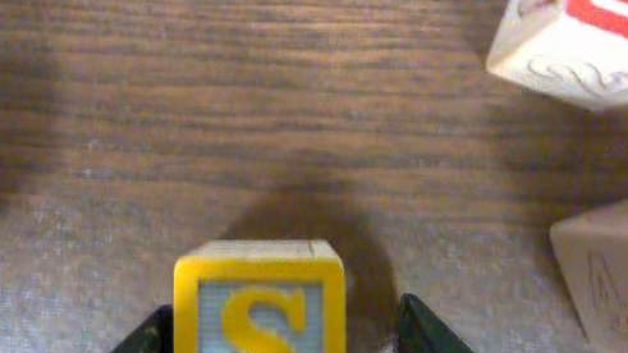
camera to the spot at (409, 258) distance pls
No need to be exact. 0.10 metres, roughly.
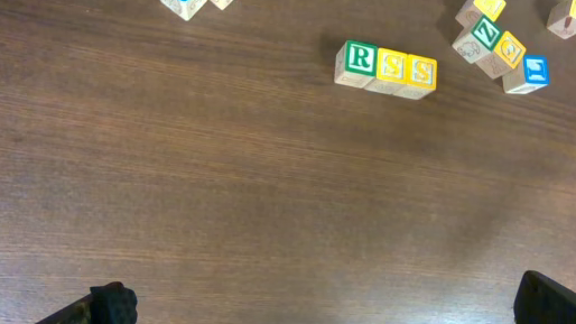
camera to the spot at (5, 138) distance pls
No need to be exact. 0.29 metres, roughly.
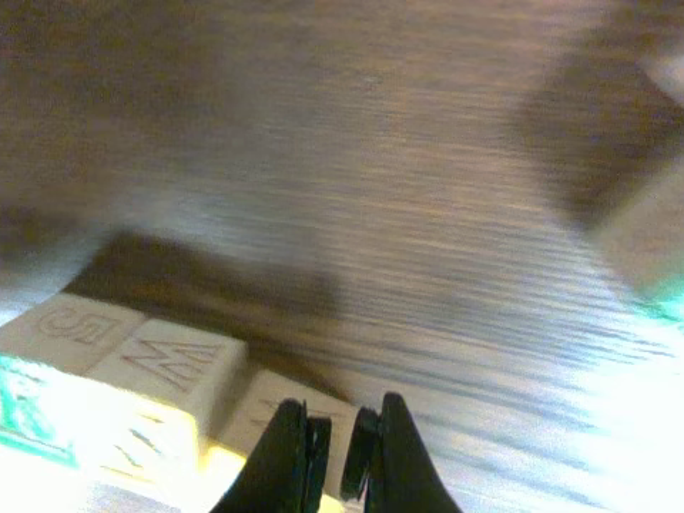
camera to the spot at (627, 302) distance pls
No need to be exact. 0.10 metres, roughly.
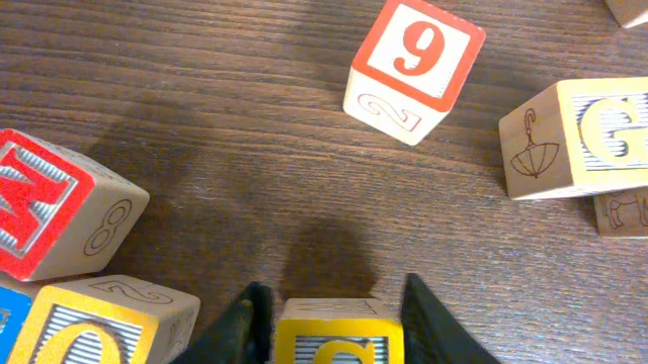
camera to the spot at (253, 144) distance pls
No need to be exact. 0.12 metres, roughly.
